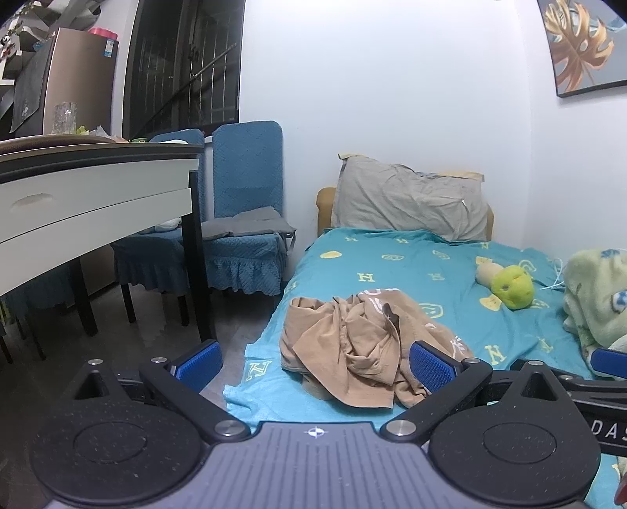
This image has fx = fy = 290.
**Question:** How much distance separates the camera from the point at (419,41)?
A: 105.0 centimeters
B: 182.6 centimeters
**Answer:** A

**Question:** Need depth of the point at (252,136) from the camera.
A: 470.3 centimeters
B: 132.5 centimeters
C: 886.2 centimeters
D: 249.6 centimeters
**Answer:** B

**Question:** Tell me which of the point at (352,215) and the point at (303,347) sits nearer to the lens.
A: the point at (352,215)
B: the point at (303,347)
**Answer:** B

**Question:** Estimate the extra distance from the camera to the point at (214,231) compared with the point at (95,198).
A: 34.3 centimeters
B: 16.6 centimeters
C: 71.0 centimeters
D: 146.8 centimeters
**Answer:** C

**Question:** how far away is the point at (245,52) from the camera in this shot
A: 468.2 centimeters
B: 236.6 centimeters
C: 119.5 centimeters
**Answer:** C

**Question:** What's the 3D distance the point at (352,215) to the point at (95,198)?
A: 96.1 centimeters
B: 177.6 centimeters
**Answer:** A

